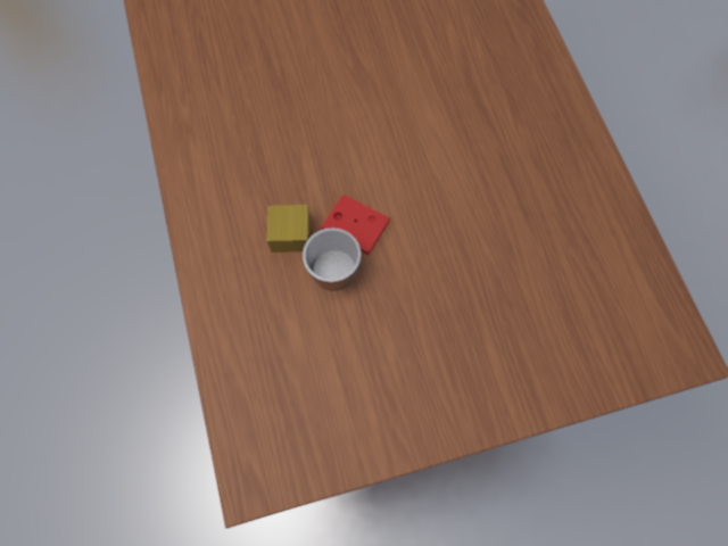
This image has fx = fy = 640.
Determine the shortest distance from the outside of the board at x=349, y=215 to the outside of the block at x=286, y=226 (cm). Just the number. 2.1
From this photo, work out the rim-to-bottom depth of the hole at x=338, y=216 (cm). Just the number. 1.2
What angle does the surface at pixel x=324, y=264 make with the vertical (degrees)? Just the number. 90
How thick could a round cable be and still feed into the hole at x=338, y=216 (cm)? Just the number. 1.8
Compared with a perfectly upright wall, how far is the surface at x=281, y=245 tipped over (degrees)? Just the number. 2
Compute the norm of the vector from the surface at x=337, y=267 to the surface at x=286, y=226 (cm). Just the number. 12.0
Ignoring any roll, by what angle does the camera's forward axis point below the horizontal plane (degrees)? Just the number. 69
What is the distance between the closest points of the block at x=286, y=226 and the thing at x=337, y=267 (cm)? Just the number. 1.0
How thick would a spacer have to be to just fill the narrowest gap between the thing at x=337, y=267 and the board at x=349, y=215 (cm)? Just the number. 1.2
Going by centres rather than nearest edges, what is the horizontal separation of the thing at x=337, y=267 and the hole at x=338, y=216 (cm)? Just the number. 10.2
